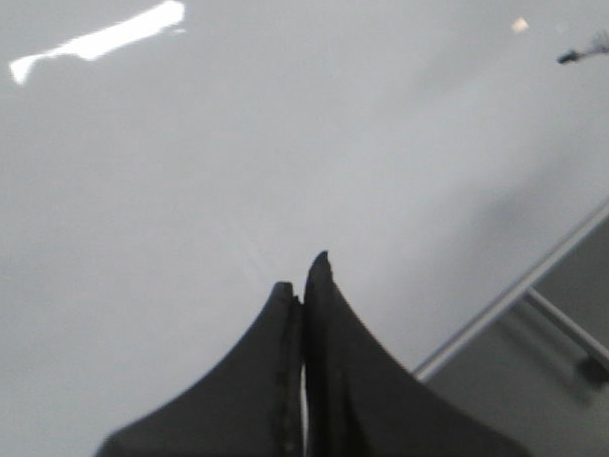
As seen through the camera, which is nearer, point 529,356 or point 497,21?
point 497,21

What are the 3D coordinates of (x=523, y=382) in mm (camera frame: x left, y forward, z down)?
(-520, 1188, 365)

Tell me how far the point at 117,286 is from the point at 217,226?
68mm

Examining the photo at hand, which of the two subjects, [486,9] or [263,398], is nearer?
[263,398]

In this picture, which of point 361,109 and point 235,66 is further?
point 361,109

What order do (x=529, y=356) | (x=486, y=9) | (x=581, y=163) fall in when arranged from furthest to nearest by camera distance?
(x=529, y=356)
(x=581, y=163)
(x=486, y=9)

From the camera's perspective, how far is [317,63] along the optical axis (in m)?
0.324

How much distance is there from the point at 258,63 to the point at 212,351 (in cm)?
18.8

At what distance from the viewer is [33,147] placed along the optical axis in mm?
256

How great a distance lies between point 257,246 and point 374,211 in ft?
0.322

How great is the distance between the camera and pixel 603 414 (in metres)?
1.138

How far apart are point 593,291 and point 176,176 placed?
127.1cm

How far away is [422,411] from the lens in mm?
69

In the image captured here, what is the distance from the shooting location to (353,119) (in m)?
0.346

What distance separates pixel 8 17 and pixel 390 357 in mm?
254

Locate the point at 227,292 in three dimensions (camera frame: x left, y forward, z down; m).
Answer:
(0.051, 0.324, 0.042)

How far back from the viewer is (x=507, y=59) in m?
0.404

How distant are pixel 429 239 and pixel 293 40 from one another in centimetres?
19.5

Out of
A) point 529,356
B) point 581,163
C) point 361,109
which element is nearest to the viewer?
point 361,109

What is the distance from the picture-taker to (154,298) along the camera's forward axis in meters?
0.302

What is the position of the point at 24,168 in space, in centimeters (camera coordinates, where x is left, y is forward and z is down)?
(14.5, 25.6, -3.2)

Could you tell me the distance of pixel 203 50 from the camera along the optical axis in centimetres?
28.6

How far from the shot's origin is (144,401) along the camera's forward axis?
12.24 inches
